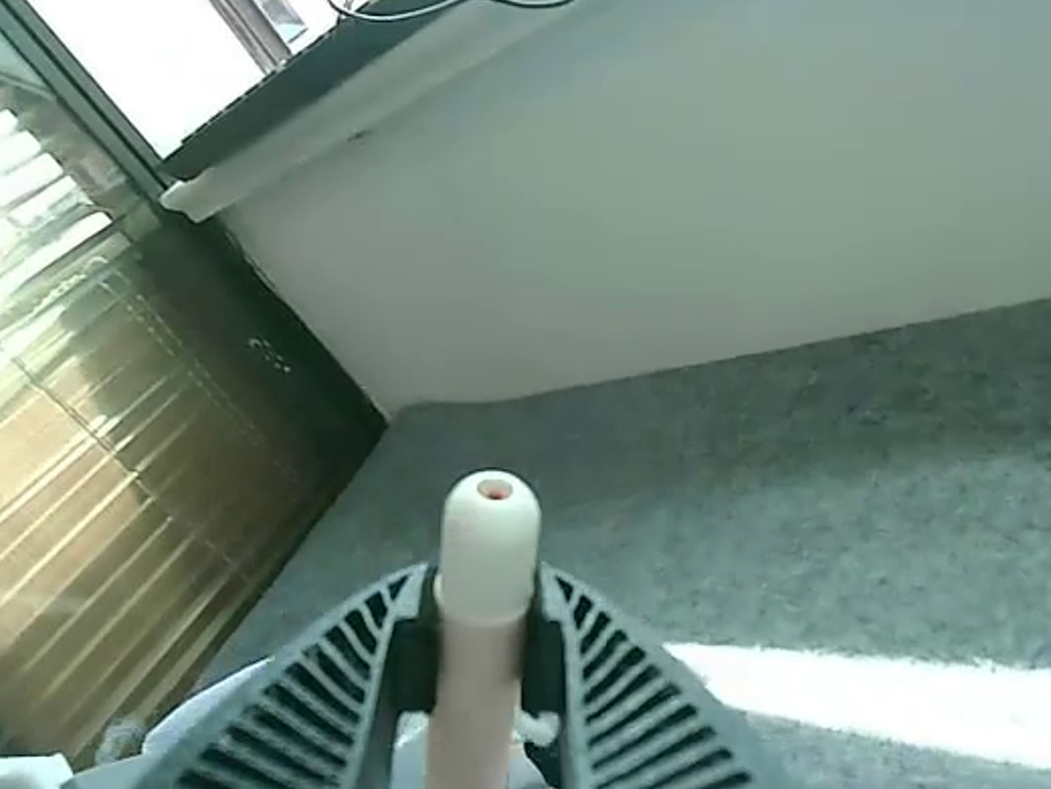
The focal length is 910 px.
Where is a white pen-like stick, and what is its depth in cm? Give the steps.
Position in the image: (484, 589)
Edge pixels: (437, 684), (518, 693)
Size in pixels = √((518 - 437)² + (693 - 684)²) = 81 px
Physical size ≈ 1.1 cm
Depth = focal length · physical size / size in pixels = 910 · 1.1 / 81 = 12.4 cm
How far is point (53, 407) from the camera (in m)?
0.693
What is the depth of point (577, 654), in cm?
10.8
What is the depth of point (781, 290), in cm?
54.3
